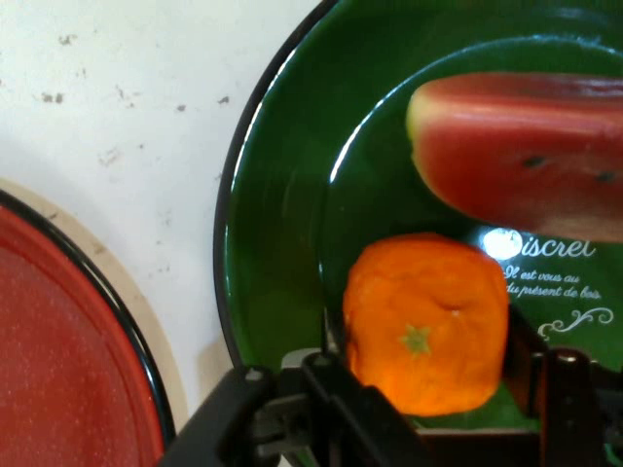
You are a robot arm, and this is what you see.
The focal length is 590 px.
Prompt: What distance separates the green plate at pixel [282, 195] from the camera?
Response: about 0.221 m

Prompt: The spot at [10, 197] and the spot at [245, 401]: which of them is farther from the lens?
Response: the spot at [10, 197]

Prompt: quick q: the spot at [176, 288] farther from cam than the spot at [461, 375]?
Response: yes

